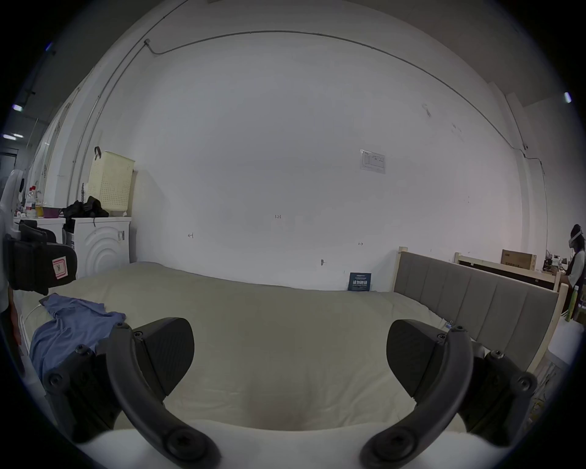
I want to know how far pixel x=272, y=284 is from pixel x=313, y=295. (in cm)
~32.5 cm.

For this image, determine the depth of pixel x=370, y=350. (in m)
~0.493 m.

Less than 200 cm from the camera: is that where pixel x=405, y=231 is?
Yes.

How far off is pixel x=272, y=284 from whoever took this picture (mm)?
~1203 mm.

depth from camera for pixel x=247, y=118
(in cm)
~112.4 cm.

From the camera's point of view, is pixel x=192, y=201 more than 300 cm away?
No.

